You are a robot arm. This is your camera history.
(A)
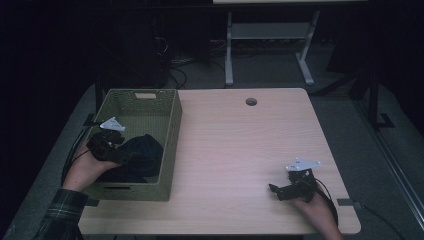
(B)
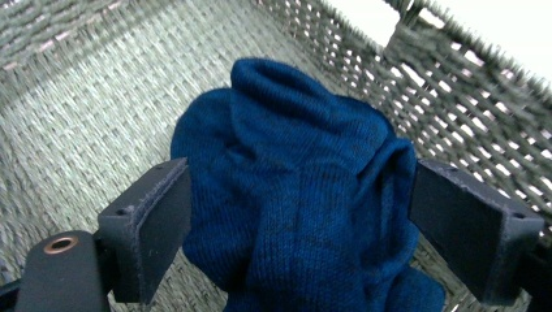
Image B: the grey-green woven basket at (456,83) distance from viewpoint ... 0.146 m
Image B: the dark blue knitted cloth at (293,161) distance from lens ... 0.151 m
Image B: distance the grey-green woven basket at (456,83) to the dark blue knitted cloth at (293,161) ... 0.094 m
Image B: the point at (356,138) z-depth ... 0.153 m
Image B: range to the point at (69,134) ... 0.240 m
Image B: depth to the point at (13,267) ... 0.168 m
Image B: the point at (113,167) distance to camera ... 0.230 m
